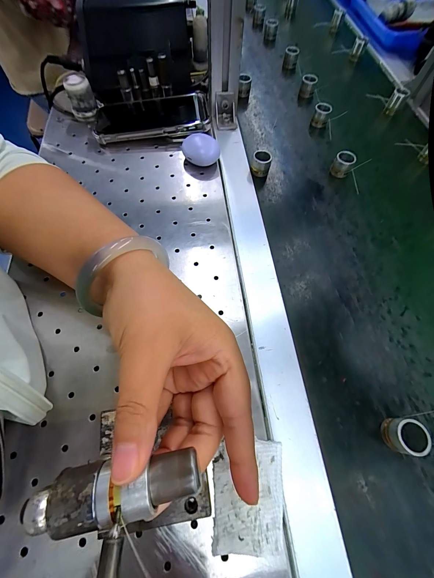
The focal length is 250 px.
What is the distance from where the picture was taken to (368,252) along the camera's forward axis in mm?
289

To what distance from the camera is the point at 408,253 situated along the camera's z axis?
28.6cm

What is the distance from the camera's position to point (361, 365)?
9.14 inches

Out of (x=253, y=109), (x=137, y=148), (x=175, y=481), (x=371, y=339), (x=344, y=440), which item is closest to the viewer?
(x=175, y=481)

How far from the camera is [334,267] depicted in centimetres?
27.9

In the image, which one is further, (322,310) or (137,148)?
(137,148)

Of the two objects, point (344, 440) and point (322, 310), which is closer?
point (344, 440)

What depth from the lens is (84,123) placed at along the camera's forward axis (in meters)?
0.362

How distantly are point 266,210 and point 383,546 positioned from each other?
1.037 feet

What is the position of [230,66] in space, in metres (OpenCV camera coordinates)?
(0.017, -0.286, 0.317)

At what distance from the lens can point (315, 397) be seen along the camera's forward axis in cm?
21.9

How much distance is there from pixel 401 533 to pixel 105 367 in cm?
26.1

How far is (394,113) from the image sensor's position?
38.9 cm

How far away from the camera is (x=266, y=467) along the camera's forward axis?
0.185m

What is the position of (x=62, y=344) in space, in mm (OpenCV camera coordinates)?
(-145, 52, 232)

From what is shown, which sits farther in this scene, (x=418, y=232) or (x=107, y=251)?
(x=418, y=232)

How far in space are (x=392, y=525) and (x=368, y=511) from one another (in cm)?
1.9

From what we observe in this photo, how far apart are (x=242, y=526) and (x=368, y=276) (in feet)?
0.841

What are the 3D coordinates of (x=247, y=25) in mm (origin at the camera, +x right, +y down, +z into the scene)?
(60, -508, 475)

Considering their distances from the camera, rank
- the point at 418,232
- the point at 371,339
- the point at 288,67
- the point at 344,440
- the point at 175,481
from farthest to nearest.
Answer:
the point at 288,67
the point at 418,232
the point at 371,339
the point at 344,440
the point at 175,481

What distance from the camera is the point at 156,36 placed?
37.1 cm

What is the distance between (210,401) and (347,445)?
136 millimetres

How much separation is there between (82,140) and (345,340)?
0.419m
